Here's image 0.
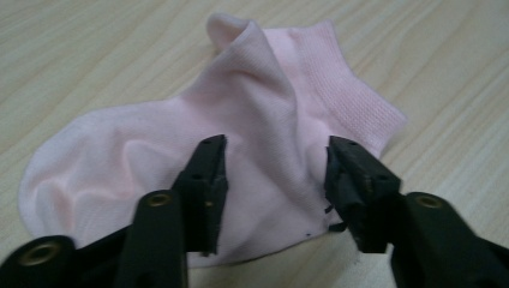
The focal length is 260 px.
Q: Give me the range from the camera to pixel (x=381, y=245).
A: 0.070 m
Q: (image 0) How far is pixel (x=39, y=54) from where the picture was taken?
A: 0.134 m
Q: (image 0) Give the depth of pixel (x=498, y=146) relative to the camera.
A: 0.116 m
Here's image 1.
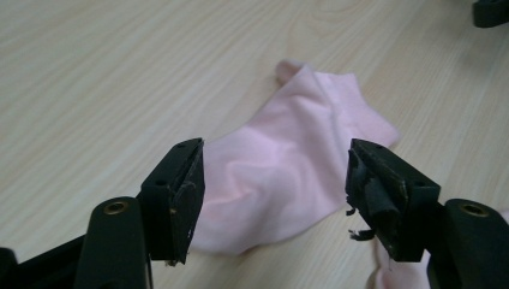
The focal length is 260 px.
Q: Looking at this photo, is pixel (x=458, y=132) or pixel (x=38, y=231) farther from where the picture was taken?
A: pixel (x=458, y=132)
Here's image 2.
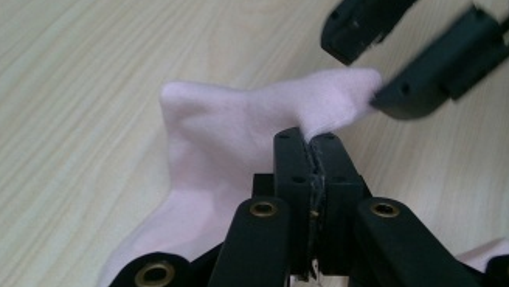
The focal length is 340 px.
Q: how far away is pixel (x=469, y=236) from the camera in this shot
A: 0.154 m
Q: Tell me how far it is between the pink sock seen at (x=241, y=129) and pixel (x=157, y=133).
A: 0.086 m
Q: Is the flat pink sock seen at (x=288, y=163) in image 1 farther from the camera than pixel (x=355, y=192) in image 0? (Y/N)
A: Y
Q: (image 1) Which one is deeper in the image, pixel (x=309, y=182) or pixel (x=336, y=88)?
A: pixel (x=336, y=88)
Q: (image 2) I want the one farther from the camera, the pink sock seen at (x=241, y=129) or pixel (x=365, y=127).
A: pixel (x=365, y=127)
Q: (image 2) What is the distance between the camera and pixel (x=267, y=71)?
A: 0.204 m
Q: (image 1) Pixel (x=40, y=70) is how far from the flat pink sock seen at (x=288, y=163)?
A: 0.193 m
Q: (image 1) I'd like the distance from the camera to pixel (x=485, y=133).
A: 0.191 m
